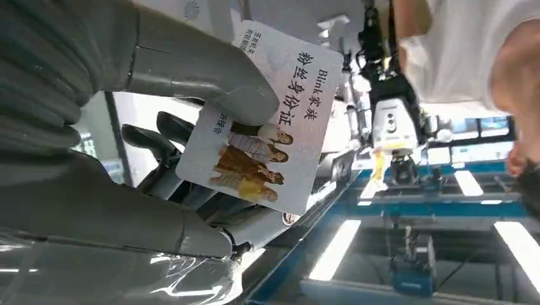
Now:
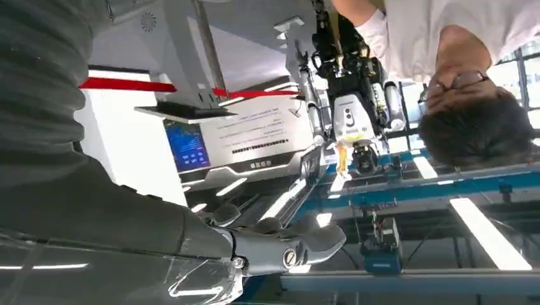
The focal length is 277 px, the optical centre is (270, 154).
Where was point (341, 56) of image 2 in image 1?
[387, 57]
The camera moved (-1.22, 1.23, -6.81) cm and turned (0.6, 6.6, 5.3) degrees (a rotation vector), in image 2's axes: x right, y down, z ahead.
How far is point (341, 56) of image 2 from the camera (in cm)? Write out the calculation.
Same point in image 1: (387, 57)
Lens distortion: small
Without the rotation = (387, 57) rotated by (-0.6, -6.6, -5.3) degrees = (342, 55)
Parallax in x = 342 − 341 = 1 px, too small to triangulate
Depth by eye ≈ 242.2 cm
